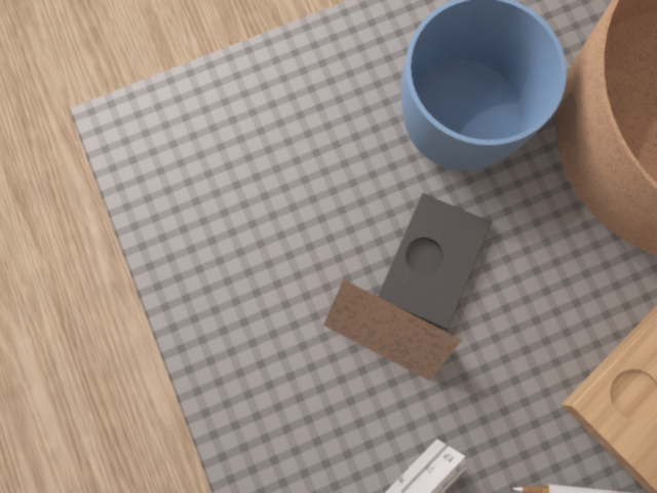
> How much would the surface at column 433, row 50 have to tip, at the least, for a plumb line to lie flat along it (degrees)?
7 degrees.
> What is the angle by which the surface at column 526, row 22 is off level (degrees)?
89 degrees.
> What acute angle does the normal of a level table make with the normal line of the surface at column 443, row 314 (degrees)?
0 degrees.
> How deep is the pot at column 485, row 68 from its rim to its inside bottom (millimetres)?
75 millimeters.
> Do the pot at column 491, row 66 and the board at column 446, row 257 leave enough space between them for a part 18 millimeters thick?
Yes.
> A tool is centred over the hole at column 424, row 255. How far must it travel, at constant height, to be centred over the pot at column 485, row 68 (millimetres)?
115 millimeters.
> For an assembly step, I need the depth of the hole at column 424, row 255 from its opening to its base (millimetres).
6 millimeters.
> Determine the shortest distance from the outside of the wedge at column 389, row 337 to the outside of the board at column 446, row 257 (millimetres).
5 millimeters.
